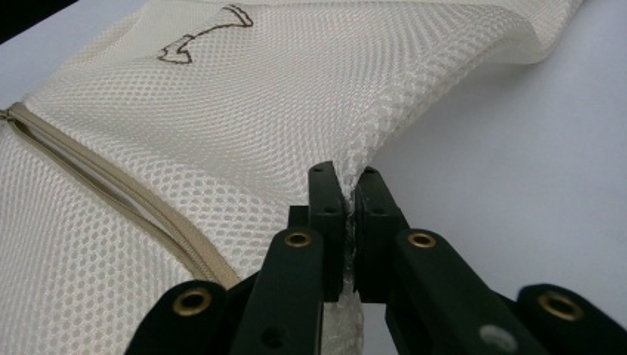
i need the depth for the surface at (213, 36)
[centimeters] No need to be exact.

25

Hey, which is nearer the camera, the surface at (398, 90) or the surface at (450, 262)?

surface at (450, 262)

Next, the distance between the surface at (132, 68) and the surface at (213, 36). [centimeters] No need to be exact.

6

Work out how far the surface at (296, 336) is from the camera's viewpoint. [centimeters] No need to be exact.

5

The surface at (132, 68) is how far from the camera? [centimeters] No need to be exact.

22

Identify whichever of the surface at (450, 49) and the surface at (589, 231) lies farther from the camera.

surface at (589, 231)

